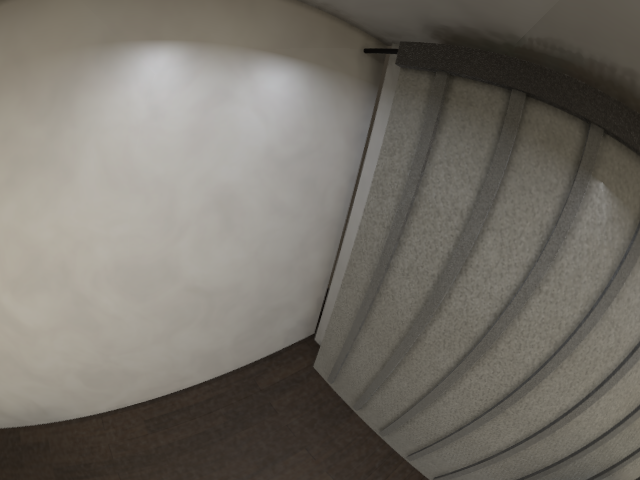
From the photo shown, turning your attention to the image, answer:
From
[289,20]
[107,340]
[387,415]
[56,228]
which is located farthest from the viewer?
[387,415]

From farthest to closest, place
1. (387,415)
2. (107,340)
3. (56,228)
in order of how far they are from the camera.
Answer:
1. (387,415)
2. (107,340)
3. (56,228)

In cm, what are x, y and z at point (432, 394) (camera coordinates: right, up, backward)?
(64.2, -88.2, -110.2)

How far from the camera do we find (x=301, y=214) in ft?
5.05

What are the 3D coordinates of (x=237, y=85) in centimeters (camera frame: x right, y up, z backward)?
(-36.0, 67.4, -87.9)

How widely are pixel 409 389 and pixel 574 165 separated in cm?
146.4

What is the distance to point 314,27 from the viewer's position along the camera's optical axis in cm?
90.2

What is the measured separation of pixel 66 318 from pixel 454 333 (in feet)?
6.63

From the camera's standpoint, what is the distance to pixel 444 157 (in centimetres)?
91.1

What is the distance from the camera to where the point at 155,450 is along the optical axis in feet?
3.48

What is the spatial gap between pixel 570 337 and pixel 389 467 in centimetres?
172.4

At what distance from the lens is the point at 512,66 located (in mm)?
533

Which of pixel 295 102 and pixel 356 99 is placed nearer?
pixel 295 102

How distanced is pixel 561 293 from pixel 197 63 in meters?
1.69

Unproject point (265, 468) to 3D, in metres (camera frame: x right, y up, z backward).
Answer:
(-0.406, -1.702, -1.227)

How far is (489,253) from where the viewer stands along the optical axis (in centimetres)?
83.5

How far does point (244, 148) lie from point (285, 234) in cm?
63.0

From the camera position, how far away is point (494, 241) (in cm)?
81.1

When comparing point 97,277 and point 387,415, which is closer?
point 97,277

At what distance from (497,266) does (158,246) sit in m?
1.53

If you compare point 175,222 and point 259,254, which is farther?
point 259,254

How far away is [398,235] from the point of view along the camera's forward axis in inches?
45.16

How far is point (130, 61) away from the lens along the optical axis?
1.765 feet
